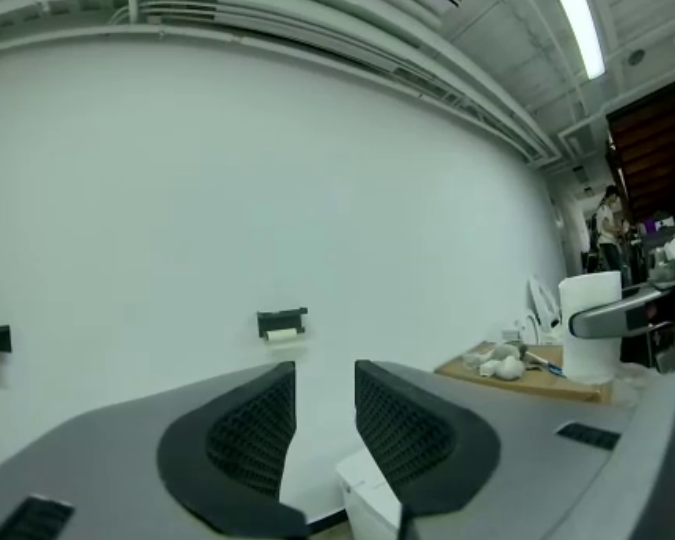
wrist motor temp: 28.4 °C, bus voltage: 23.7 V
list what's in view Gripper jaws, a white wall with a dark fixture on it, overhead pipes, a ceiling light, a brown surface with pale items on it, a white cylinder, and a person in the background.
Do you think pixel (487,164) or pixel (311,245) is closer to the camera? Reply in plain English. That would be pixel (311,245).
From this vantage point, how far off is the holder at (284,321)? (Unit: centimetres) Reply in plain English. Looks like 92.4 centimetres.
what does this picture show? A gripper with dark textured pads faces a big white wall in an indoor space with exposed pipes overhead and a cluttered area off to the right.
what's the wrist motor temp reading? The wrist motor is at 28.4 °C.
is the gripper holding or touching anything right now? No, nothing between the jaws.
